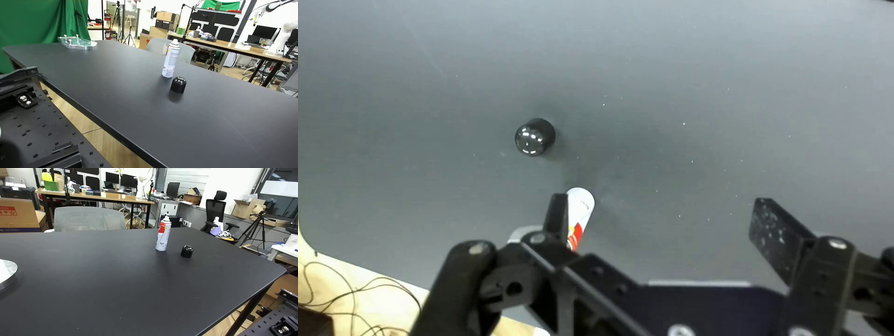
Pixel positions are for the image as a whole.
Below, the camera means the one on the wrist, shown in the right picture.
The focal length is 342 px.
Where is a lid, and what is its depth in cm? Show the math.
Pixel: (535, 137)
Opposite edges: (519, 150), (550, 123)
Span in the image = sqrt((550 - 519)^2 + (150 - 123)^2) = 41 px
True span: about 6.4 cm
Depth = focal length * true span / span in the image = 342 * 6.4 / 41 = 53.4 cm
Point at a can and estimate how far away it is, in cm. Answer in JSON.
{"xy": [581, 205], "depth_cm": 52.4}
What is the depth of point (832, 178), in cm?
49.3
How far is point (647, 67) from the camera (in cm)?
48.3
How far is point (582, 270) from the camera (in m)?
0.092
